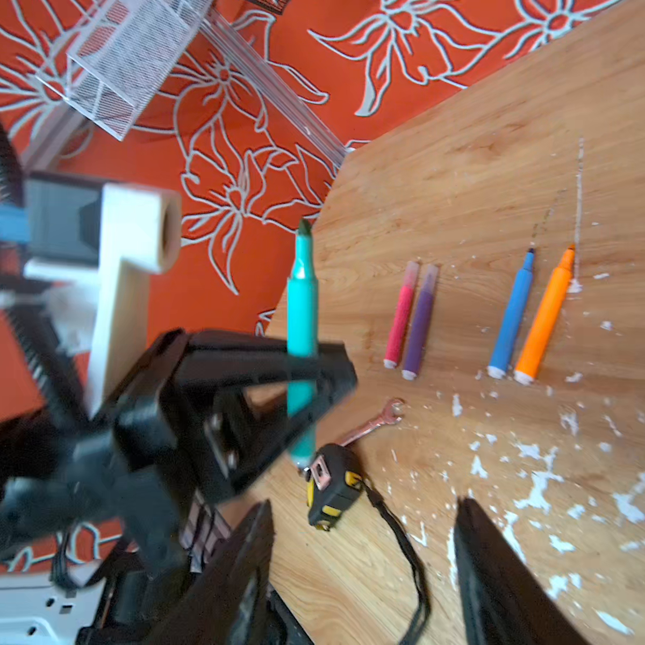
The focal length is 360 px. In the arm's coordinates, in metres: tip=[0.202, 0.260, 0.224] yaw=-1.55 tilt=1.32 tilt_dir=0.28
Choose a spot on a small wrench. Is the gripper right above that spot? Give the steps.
Small wrench: pixel (372, 425)
Spot straight below the gripper: (625, 595)
Error right in the image: about -0.181 m
Error up in the image: about 0.156 m
Image right, in the arm's axes = (cos(yaw), sin(yaw)) = (cos(-1.55), sin(-1.55)) = (0.021, -1.000)
Image up, in the arm's axes = (-sin(yaw), cos(yaw)) = (1.000, 0.021)
Move = error right * image right + error up * image up = -0.181 * (0.021, -1.000) + 0.156 * (1.000, 0.021) = (0.152, 0.184) m
Goal = tip + move = (0.202, 0.260) + (0.152, 0.184) = (0.354, 0.444) m
Length of the move = sqrt(0.152^2 + 0.184^2) = 0.239 m
Lined up (within 0.02 m)? 0.239 >= 0.02, so no
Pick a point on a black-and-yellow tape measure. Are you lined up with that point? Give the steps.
Black-and-yellow tape measure: pixel (332, 491)
Spot straight below the gripper: (625, 595)
Error right in the image: about -0.211 m
Error up in the image: about 0.093 m
Image right, in the arm's axes = (cos(yaw), sin(yaw)) = (cos(-1.55), sin(-1.55)) = (0.021, -1.000)
Image up, in the arm's axes = (-sin(yaw), cos(yaw)) = (1.000, 0.021)
Move = error right * image right + error up * image up = -0.211 * (0.021, -1.000) + 0.093 * (1.000, 0.021) = (0.089, 0.213) m
Goal = tip + move = (0.202, 0.260) + (0.089, 0.213) = (0.291, 0.473) m
Length of the move = sqrt(0.089^2 + 0.213^2) = 0.231 m
Lined up (within 0.02 m)? 0.231 >= 0.02, so no
